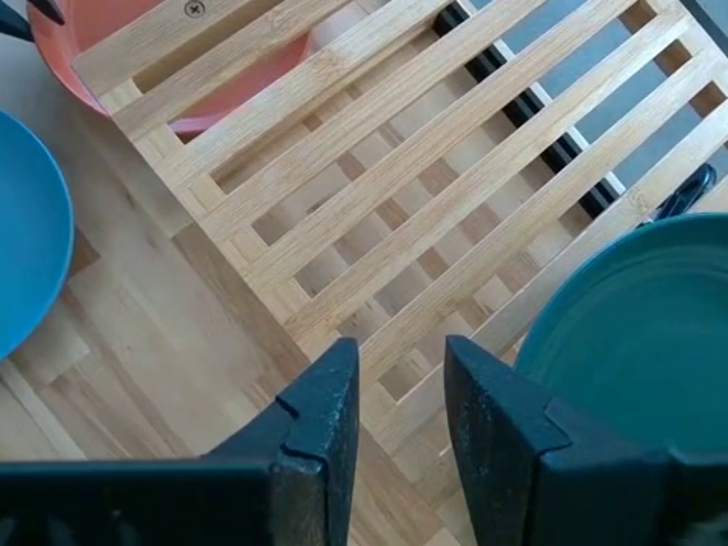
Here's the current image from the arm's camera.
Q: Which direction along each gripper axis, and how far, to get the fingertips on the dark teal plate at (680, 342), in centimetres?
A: Right 11.8 centimetres, down 3.8 centimetres and forward 7.8 centimetres
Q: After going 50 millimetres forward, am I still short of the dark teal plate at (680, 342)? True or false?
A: True
